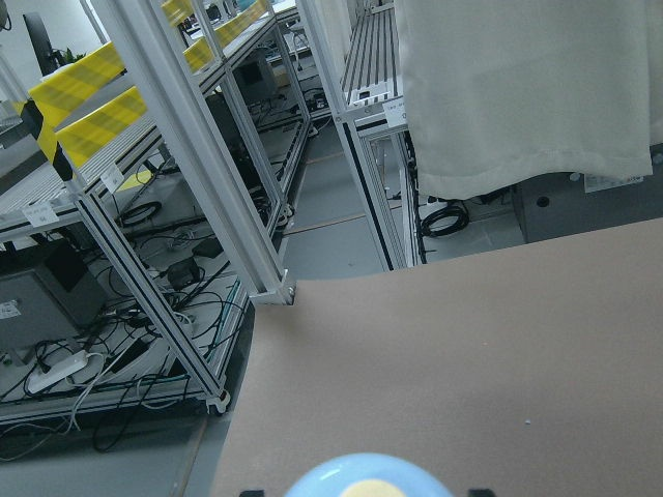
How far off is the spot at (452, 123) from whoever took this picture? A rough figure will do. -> ~92cm
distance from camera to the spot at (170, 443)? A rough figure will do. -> ~149cm
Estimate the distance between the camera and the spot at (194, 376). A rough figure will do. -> ~145cm
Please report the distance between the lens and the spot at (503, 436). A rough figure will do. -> ~28cm
